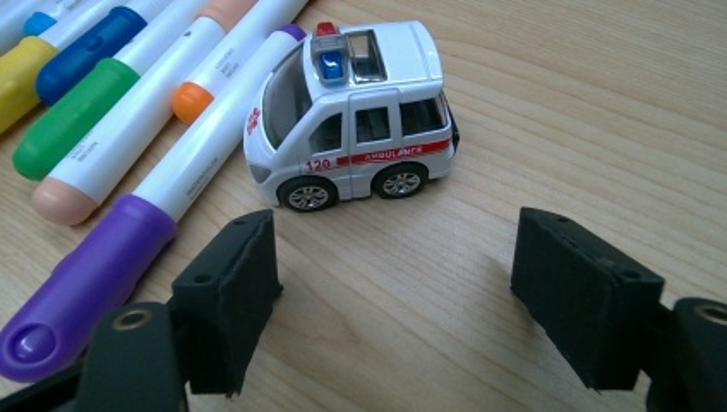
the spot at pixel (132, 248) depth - 0.10 meters
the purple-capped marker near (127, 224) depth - 0.10 meters
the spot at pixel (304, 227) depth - 0.11 meters
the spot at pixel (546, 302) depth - 0.08 meters
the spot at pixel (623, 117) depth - 0.14 meters
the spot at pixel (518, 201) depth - 0.12 meters
